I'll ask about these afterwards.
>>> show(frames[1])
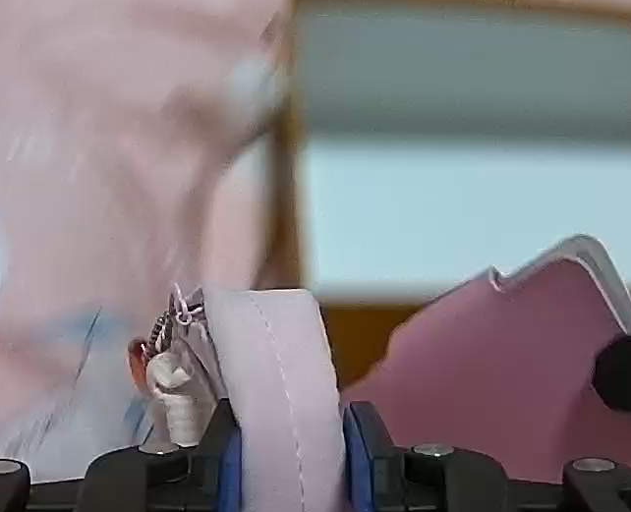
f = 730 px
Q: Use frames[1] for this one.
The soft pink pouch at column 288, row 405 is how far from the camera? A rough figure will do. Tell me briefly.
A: 133 mm, roughly.
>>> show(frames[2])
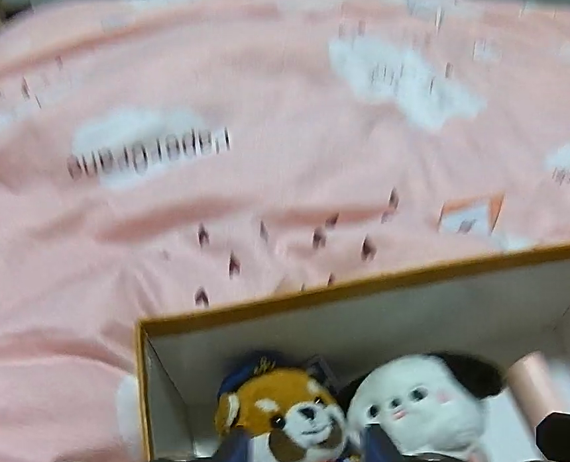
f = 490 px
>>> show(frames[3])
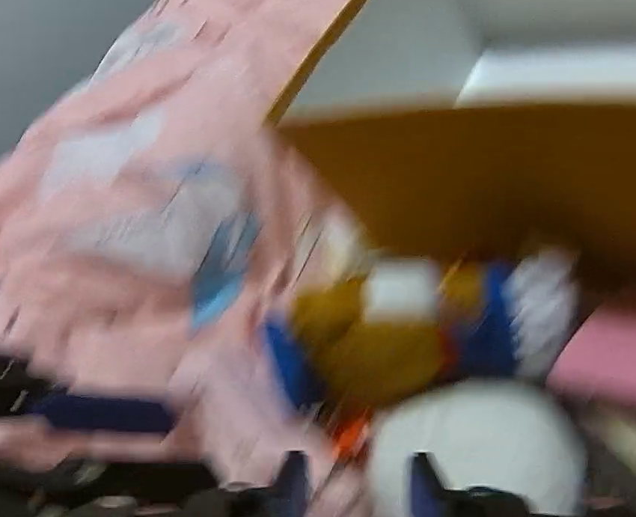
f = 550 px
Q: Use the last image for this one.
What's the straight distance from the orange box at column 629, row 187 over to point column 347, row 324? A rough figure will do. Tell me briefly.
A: Roughly 113 mm.
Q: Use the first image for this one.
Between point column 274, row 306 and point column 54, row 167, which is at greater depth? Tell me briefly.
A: Point column 54, row 167, I'd say.
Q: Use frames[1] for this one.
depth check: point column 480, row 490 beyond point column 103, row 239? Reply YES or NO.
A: NO.
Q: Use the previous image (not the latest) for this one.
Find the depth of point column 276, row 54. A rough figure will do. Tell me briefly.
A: 613 mm, roughly.
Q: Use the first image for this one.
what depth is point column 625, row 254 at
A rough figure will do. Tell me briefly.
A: Looks like 458 mm.
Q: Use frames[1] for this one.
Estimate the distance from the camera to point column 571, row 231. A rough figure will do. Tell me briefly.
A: 465 mm.
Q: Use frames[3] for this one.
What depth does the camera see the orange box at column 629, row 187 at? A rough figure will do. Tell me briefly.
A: Somewhere near 173 mm.
